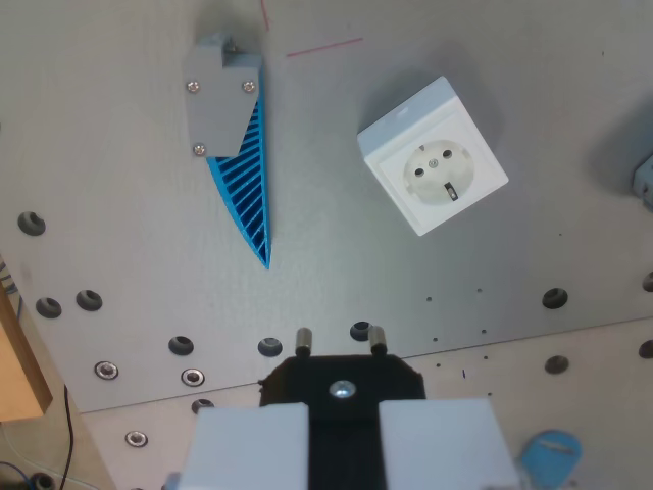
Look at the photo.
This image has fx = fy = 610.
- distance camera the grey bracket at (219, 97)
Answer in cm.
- 33.5 cm
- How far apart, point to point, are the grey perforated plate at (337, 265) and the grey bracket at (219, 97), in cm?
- 14.7 cm
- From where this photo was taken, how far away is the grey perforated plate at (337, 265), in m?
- 0.428 m
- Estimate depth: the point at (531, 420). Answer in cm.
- 50.2 cm
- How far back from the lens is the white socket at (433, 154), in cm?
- 35.8 cm
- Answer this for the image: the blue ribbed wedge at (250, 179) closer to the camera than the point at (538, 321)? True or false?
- true
